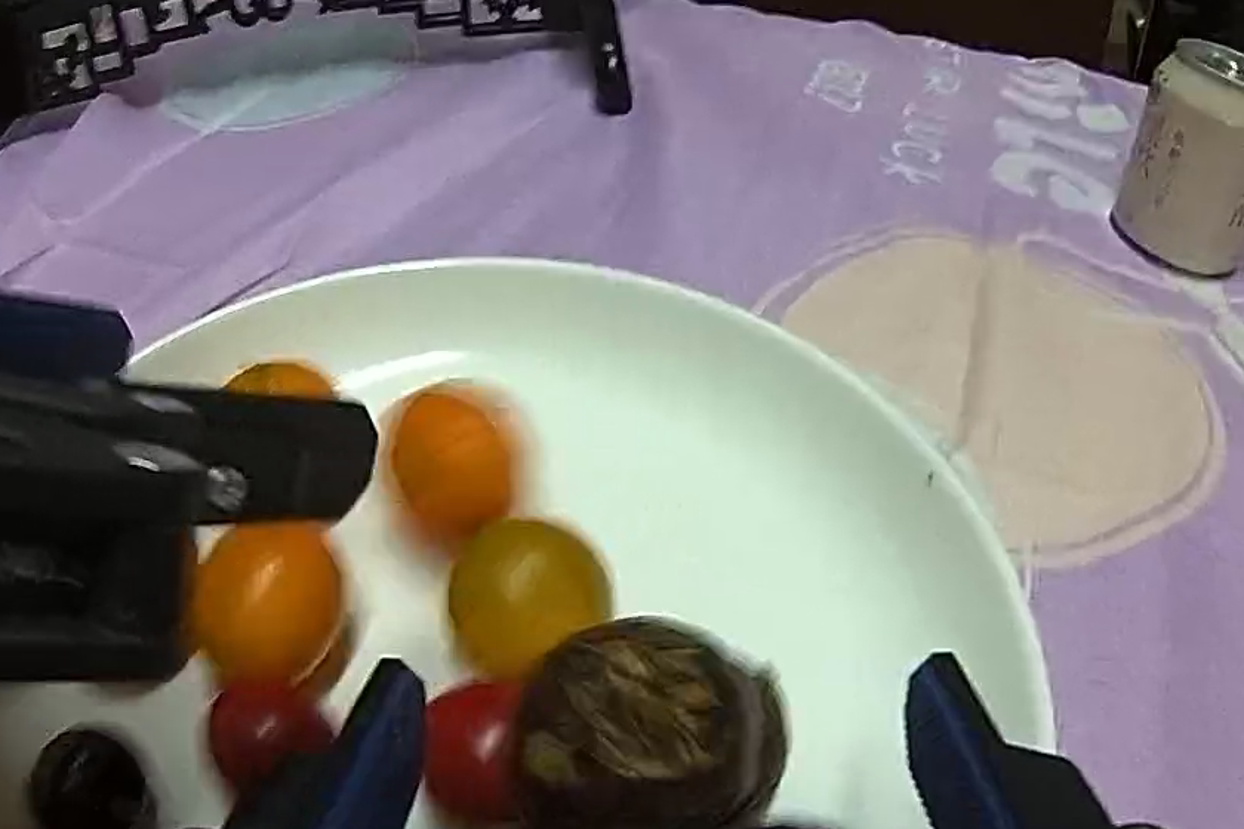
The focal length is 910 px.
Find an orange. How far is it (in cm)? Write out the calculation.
Pixel: (450, 440)
Edges: (399, 491), (508, 425)
Apparent span = sqrt((508 - 399)^2 + (491 - 425)^2) = 127 px
Physical span: about 2.9 cm
Depth = focal length * physical span / apparent span = 910 * 2.9 / 127 = 20.8 cm
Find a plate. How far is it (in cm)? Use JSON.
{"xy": [756, 499], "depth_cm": 23.0}
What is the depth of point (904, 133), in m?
0.411
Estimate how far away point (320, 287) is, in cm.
24.8
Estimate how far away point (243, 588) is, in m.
0.175
